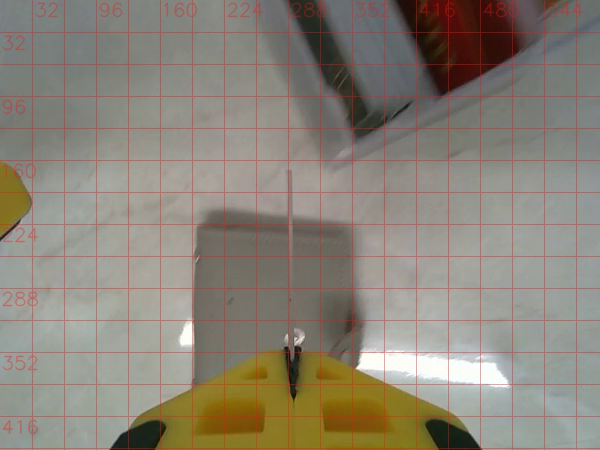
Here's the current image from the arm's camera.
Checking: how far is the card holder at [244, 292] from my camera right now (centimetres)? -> Maybe 21.3 centimetres.
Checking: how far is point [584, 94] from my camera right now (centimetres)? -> Point [584, 94] sits about 18.2 centimetres away.
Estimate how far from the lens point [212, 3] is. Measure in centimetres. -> Maybe 20.8 centimetres.
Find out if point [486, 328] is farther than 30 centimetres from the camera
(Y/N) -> N
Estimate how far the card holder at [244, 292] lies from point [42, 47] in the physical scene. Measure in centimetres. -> Approximately 18.3 centimetres.
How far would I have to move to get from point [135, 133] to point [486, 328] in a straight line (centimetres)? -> The distance is about 20.9 centimetres.
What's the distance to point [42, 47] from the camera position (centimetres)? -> Maybe 23.0 centimetres.
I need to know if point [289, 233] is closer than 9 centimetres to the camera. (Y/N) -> N
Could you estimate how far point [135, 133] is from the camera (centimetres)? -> Point [135, 133] sits about 22.6 centimetres away.
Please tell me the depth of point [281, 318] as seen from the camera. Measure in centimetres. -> Roughly 21.2 centimetres from the viewpoint.
